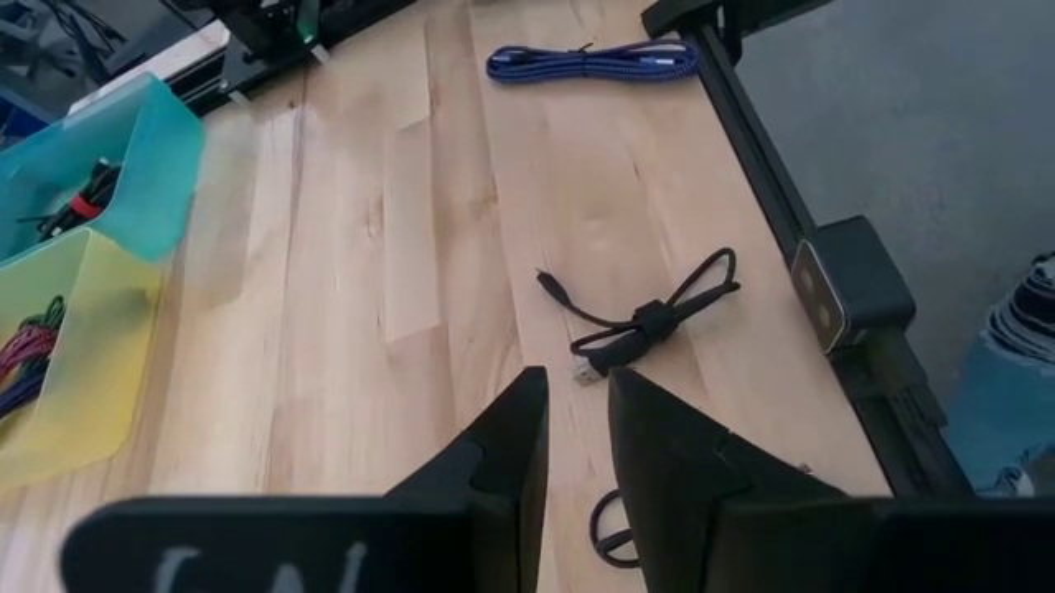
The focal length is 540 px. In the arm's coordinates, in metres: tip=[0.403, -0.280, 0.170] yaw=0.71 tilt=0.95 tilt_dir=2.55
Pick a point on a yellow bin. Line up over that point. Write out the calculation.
Yellow bin: at (63, 434)
Going straight down, the gripper lands at: (680, 523)
Error right in the picture ≈ -0.405 m
Error up in the picture ≈ 0.072 m
Picture right, in the arm's axes = (cos(yaw), sin(yaw)) = (cos(0.71), sin(0.71)) = (0.758, 0.652)
Picture up, in the arm's axes = (-sin(yaw), cos(yaw)) = (-0.652, 0.758)
Move = error right * picture right + error up * picture up = -0.405 * (0.758, 0.652) + 0.072 * (-0.652, 0.758) = (-0.354, -0.209) m
Target = tip + move = (0.403, -0.280) + (-0.354, -0.209) = (0.049, -0.489) m
Length of the move = sqrt((-0.354)^2 + (-0.209)^2) = 0.411 m
Lined up already (within 0.02 m)? 0.411 >= 0.02, so no
